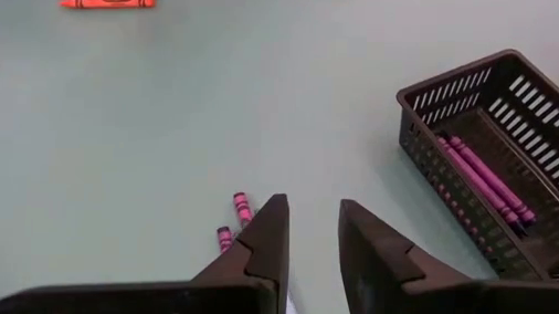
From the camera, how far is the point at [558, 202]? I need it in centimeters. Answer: Roughly 25.2 cm.
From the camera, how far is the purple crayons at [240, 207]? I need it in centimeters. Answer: Roughly 24.1 cm.
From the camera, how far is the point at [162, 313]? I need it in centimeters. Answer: Roughly 3.6 cm.
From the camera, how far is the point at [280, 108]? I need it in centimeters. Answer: Roughly 29.3 cm.
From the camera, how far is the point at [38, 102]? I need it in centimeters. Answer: Roughly 28.8 cm.
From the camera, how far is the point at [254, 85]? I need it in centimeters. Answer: Roughly 30.5 cm.
